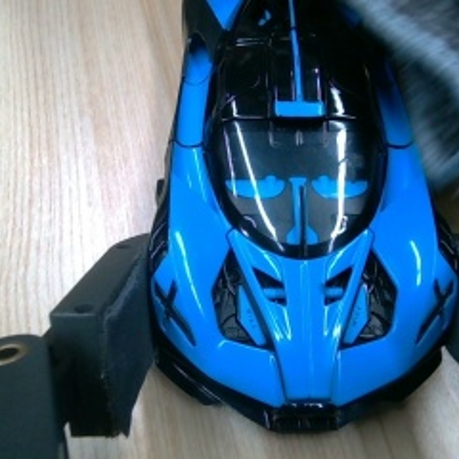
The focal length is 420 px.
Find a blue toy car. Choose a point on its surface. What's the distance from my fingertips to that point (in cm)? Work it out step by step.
Where the fingertips would meet: pixel (294, 253), depth ≈ 11.2 cm
Blue toy car: pixel (305, 278), depth ≈ 7.6 cm
Forward = object depth - fingertip depth = 7.6 - 11.2 = -3.6 cm
Right of the fingertips ≈ -0.1 cm
Down from the fingertips ≈ 0.2 cm
Distance = √(forward² + right² + down²) = √((-3.6)² + (-0.1)² + 0.2²) = 3.6 cm
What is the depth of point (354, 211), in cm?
8.1
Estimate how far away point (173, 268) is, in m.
0.078
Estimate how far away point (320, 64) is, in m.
0.089
